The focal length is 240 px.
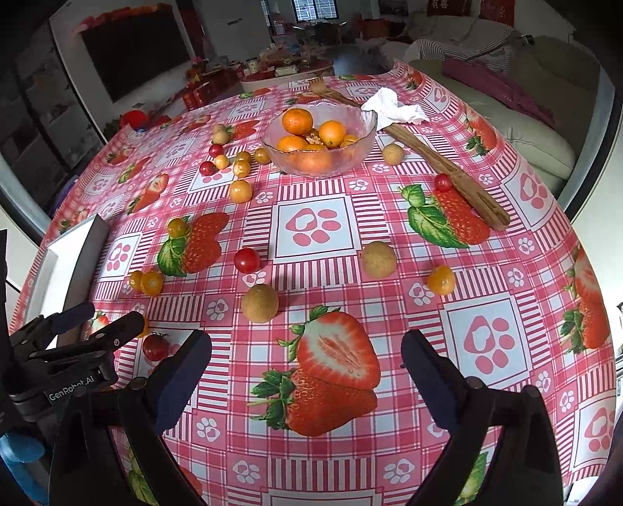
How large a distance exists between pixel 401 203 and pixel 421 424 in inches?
7.27

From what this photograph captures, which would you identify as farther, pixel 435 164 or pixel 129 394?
pixel 435 164

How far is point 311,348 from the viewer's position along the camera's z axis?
153mm

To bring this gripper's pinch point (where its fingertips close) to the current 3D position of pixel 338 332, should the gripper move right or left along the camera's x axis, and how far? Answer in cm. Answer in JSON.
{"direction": "right", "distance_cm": 2.1}

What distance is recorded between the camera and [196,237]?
229 millimetres

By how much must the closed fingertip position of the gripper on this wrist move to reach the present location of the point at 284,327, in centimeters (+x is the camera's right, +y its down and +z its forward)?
(-1.6, 0.7, 3.5)

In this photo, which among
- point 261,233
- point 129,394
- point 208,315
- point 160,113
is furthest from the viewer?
point 160,113

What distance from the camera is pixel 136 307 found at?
0.643ft

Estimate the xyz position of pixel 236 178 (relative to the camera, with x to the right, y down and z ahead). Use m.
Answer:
(-0.085, -0.107, 0.273)

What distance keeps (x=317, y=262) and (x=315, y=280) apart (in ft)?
0.052

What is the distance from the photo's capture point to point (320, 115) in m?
0.256

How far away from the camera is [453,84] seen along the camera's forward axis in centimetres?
59.0

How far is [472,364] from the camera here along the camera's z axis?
0.408 ft

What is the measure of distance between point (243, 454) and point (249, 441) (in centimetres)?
1.1

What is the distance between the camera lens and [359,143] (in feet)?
0.639

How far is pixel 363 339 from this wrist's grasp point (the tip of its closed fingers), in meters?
0.044

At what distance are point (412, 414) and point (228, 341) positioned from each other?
0.450ft

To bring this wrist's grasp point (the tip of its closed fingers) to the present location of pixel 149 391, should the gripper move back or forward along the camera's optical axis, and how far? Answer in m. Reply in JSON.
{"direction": "back", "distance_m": 0.070}

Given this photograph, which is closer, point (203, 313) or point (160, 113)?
point (203, 313)

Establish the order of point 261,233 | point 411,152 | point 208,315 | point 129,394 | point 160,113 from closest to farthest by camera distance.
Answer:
point 129,394
point 208,315
point 261,233
point 411,152
point 160,113

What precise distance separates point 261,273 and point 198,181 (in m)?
0.190

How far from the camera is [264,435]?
12.5 cm

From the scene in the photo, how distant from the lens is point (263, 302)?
6.13 inches

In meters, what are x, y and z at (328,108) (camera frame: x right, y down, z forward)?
(0.029, -0.198, 0.252)

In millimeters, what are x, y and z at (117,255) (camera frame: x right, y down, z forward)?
(-247, -14, 243)

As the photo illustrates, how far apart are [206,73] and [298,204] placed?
378.6cm

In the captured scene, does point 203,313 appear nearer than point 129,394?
No
